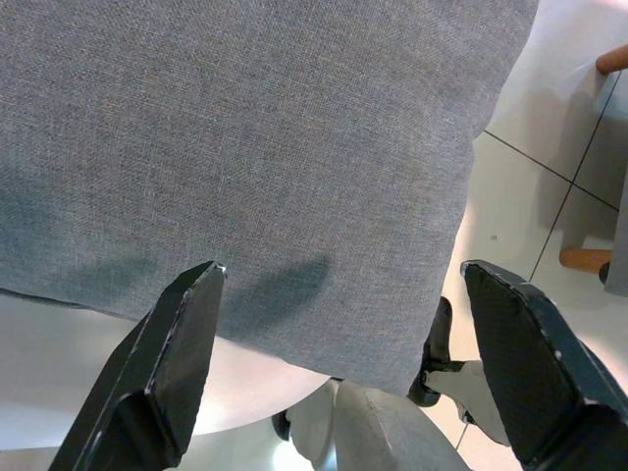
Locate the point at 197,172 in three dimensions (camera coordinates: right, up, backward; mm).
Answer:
(-42, 23, -148)

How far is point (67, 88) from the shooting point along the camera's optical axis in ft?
0.444

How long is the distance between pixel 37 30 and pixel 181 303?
0.375ft

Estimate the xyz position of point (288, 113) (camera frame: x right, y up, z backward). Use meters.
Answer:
(-0.008, 0.046, -0.152)

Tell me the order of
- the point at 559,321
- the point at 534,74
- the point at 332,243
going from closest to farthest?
1. the point at 559,321
2. the point at 332,243
3. the point at 534,74

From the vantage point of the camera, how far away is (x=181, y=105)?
0.142 metres

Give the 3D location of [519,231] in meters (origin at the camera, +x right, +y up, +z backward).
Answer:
(0.391, 0.006, -0.741)

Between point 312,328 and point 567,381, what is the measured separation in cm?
13.1

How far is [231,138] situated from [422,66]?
0.084 metres

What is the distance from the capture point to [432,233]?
0.606 feet

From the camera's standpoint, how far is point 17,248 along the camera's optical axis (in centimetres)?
15.9

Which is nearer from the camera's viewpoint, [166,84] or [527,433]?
[527,433]

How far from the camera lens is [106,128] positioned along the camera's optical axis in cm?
13.9

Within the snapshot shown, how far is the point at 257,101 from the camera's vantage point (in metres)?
0.148

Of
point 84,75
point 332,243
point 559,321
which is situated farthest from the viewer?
point 332,243

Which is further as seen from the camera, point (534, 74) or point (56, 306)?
point (534, 74)

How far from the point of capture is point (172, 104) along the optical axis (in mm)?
141

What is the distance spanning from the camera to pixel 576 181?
2.497 ft

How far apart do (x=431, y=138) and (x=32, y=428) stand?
0.871ft

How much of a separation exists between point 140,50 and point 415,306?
16.3 cm

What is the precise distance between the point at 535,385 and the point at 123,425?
74mm

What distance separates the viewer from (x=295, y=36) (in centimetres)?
14.4

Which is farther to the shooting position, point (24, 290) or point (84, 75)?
point (24, 290)
